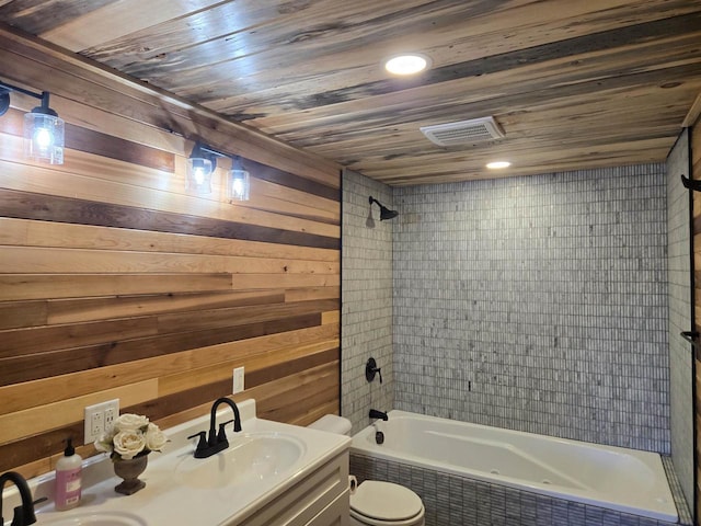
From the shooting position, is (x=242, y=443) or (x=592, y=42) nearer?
(x=592, y=42)

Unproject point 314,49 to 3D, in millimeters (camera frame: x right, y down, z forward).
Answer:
(-114, -684, 1435)

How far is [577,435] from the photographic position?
10.0 feet

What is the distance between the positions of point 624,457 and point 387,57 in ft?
9.23

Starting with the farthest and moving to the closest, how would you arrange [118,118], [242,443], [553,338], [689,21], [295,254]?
[553,338] > [295,254] > [242,443] > [118,118] > [689,21]

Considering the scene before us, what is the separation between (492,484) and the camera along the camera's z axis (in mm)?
2510

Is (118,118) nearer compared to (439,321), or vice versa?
(118,118)

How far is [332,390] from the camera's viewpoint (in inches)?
113

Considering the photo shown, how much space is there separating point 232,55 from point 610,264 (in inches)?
106

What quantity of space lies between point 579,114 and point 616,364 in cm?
179

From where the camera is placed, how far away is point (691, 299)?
213 centimetres

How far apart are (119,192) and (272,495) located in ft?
3.86

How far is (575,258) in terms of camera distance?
3074 millimetres

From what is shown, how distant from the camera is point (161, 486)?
151 cm

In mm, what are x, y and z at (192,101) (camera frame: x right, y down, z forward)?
(-657, -671, 1854)

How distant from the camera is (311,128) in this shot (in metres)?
2.21

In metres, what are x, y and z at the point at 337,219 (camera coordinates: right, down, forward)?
(-0.08, -0.29, 2.95)

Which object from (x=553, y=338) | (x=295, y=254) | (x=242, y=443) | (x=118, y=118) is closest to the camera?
(x=118, y=118)

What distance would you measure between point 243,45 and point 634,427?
317 cm

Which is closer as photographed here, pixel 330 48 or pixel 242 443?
pixel 330 48

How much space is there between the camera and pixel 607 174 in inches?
117

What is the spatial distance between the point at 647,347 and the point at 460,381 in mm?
1260

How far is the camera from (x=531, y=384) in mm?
3195
